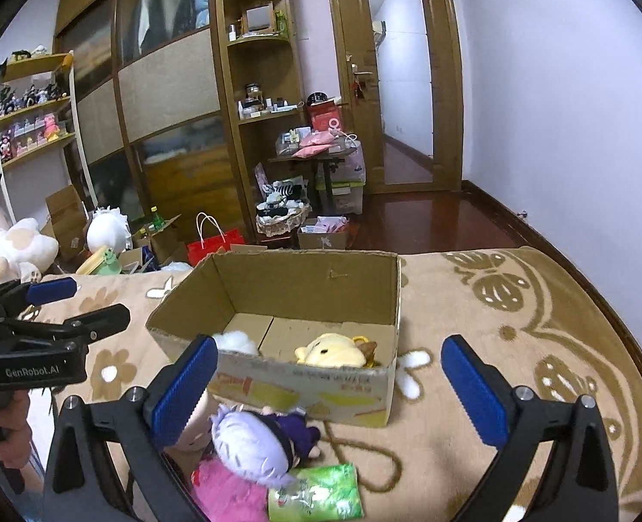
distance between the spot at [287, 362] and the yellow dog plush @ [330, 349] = 60 mm
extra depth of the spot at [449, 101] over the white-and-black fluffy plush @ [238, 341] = 1242 mm
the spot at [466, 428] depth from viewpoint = 191 mm
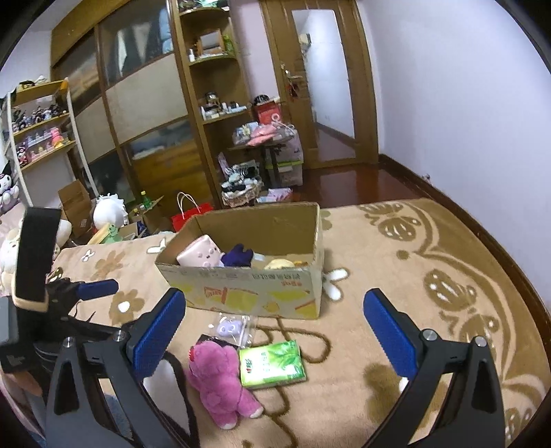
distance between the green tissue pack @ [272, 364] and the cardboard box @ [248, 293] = 99 mm
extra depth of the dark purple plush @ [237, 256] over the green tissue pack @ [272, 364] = 129 mm
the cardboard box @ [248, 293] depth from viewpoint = 271 mm
